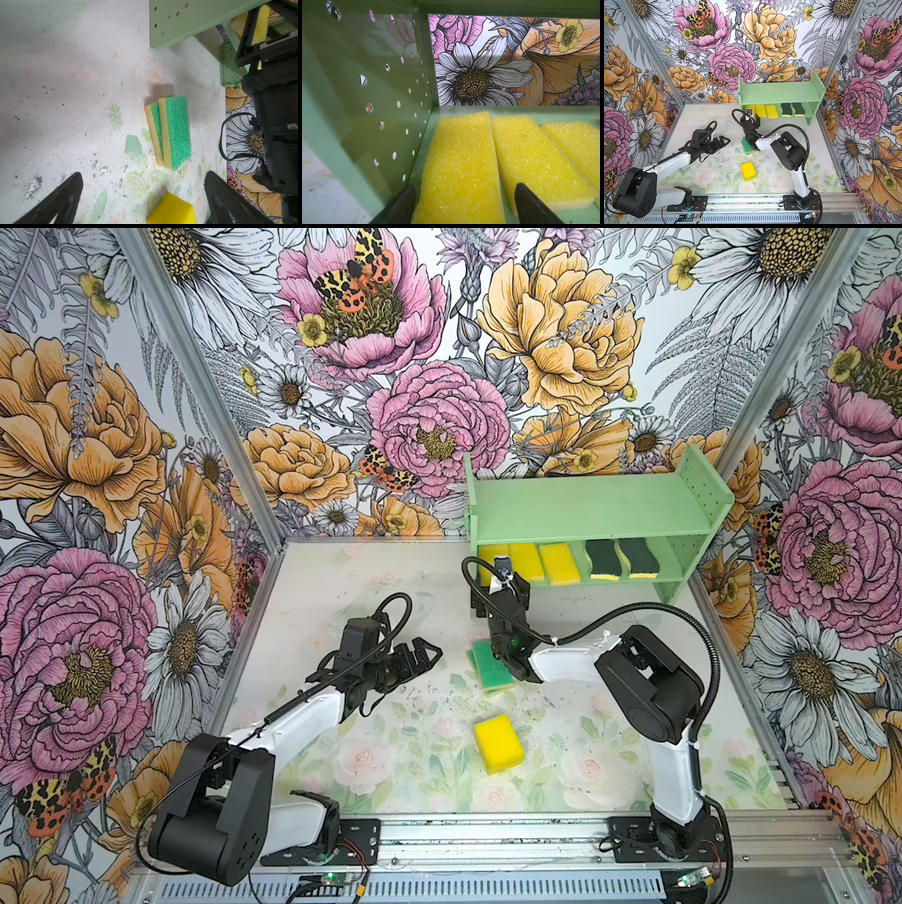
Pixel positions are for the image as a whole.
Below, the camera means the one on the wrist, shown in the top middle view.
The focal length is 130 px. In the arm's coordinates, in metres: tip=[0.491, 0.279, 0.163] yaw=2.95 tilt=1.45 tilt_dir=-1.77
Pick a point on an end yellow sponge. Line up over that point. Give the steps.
End yellow sponge: pixel (460, 155)
Where the gripper would land: (464, 190)
Offset right in the image ~ -0.004 m
Offset up in the image ~ 0.031 m
Image right, in the arm's axes = (cos(yaw), sin(yaw)) = (cos(2.95), sin(2.95)) = (-0.982, 0.190)
Image up, in the arm's axes = (-sin(yaw), cos(yaw)) = (-0.190, -0.982)
Move = offset right * image right + offset up * image up = -0.004 * (-0.982, 0.190) + 0.031 * (-0.190, -0.982) = (-0.002, -0.031) m
New position = tip + move = (0.491, 0.279) + (-0.002, -0.031) = (0.489, 0.248) m
Distance to move = sqrt((-0.002)**2 + (-0.031)**2) = 0.031 m
Lined up before the move (within 0.02 m)? 0.031 >= 0.02, so no
